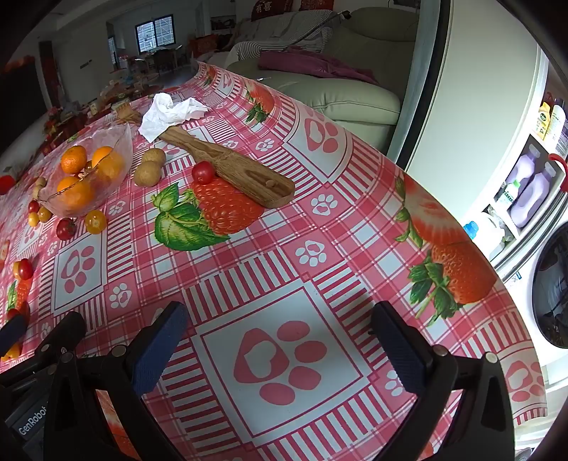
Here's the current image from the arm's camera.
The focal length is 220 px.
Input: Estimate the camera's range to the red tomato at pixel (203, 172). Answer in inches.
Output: The red tomato at pixel (203, 172) sits about 6.4 in away.
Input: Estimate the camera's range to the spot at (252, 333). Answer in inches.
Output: The spot at (252, 333) sits about 4.2 in away.
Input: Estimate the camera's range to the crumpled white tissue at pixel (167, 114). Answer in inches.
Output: The crumpled white tissue at pixel (167, 114) sits about 8.7 in away.
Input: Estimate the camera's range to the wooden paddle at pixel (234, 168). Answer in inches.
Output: The wooden paddle at pixel (234, 168) sits about 6.7 in away.
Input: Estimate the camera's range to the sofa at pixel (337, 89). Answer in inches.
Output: The sofa at pixel (337, 89) sits about 19.7 in away.
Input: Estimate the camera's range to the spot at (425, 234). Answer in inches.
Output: The spot at (425, 234) sits about 4.3 in away.
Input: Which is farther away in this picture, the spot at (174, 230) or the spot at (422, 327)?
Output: The spot at (174, 230) is farther.
